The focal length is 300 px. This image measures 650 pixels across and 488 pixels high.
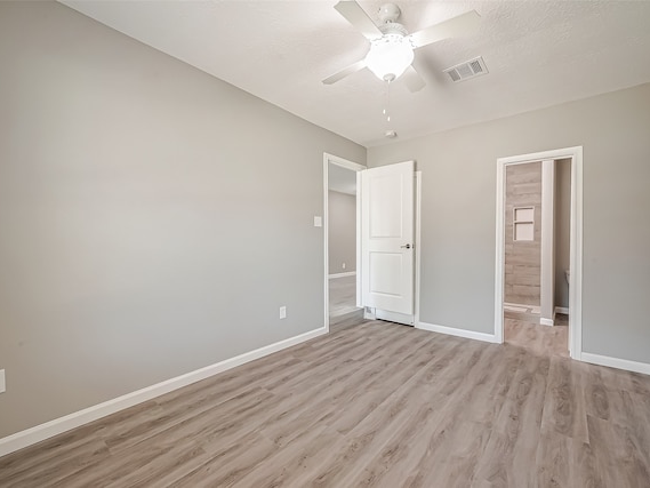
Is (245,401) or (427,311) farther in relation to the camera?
(427,311)

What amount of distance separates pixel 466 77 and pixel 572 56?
2.35ft

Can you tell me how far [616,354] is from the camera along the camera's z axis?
2.63 meters

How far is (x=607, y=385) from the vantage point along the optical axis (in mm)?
2321

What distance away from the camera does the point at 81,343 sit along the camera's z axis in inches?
75.4

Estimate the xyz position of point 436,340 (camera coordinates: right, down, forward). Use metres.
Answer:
(1.32, 1.12, 3.46)

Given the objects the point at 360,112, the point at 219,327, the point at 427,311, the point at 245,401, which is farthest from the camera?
the point at 427,311

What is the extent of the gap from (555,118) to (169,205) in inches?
145

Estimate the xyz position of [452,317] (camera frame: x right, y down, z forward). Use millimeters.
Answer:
(1582, 899, 3635)

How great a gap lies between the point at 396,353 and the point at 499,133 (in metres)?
2.67

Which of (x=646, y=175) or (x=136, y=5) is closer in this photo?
(x=136, y=5)

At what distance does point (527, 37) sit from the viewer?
6.42 feet

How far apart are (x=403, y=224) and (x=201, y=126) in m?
2.59

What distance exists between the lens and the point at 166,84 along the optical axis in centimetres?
230

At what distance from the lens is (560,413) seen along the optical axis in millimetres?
1962

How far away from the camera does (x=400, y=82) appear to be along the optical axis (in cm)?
255

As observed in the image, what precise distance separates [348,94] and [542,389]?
9.77 feet

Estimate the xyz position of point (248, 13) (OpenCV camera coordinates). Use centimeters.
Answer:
(-46, -141, 185)

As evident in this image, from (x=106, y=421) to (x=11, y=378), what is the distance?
22.5 inches

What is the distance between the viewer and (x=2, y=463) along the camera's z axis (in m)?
1.61

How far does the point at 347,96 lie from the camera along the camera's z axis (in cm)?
285

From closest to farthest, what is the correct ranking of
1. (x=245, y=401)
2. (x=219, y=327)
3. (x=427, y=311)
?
(x=245, y=401) < (x=219, y=327) < (x=427, y=311)

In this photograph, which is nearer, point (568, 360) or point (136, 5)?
point (136, 5)
